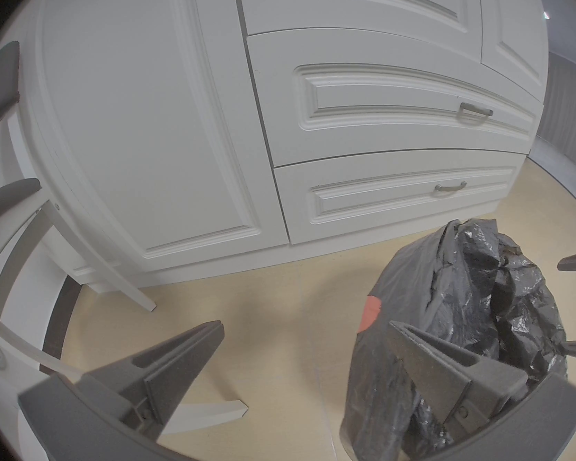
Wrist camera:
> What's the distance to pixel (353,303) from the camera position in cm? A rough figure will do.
35 cm
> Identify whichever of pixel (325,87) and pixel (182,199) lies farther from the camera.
Pixel (182,199)
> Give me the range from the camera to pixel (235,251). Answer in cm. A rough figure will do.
39 cm
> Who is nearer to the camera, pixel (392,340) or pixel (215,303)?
Pixel (392,340)
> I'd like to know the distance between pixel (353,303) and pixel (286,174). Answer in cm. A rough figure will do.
29 cm
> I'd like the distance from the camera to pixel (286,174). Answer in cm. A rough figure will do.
28 cm
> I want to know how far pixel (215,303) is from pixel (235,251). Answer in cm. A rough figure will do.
15 cm
